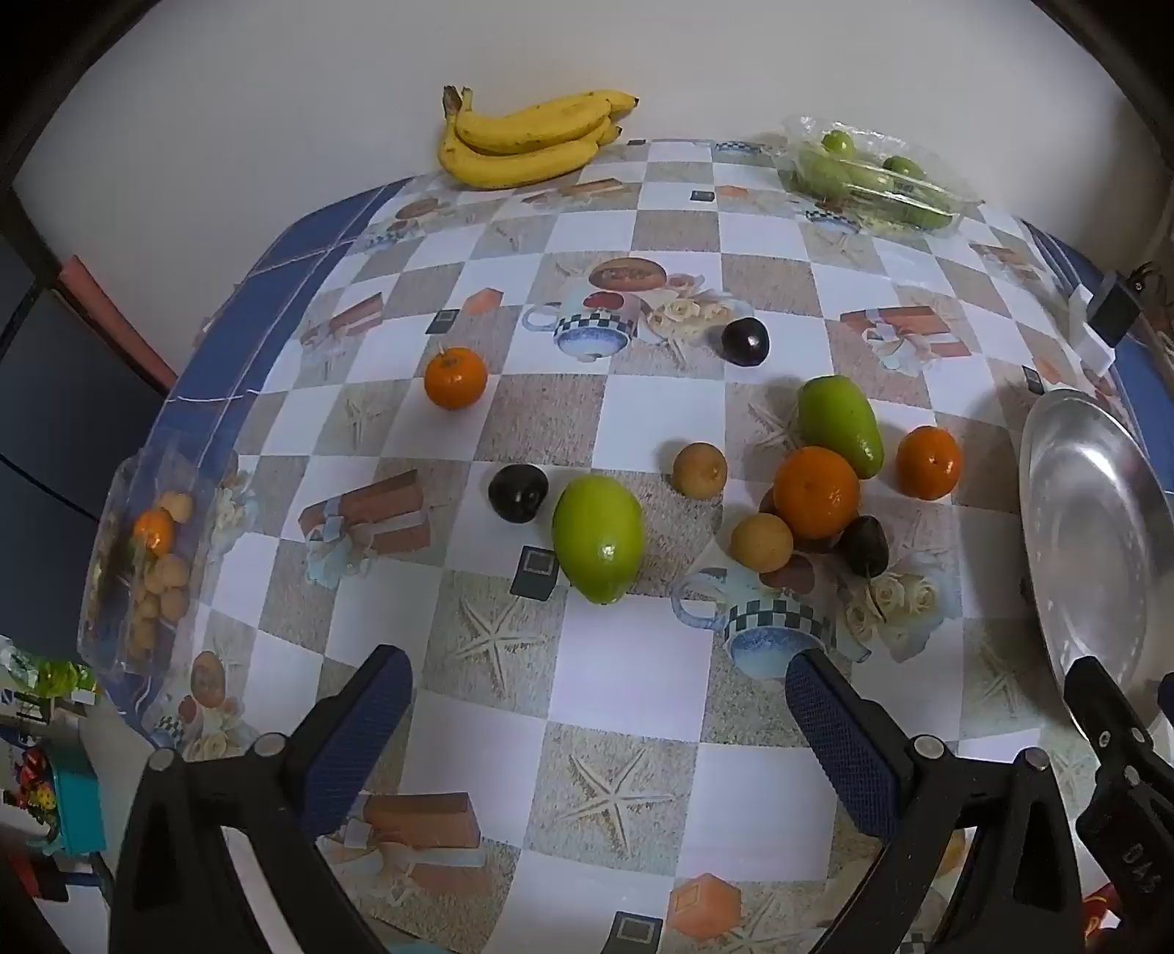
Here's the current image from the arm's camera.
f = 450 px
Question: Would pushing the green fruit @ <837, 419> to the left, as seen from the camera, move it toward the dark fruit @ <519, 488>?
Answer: Yes

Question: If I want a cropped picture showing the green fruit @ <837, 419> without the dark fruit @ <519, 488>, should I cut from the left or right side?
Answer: Left

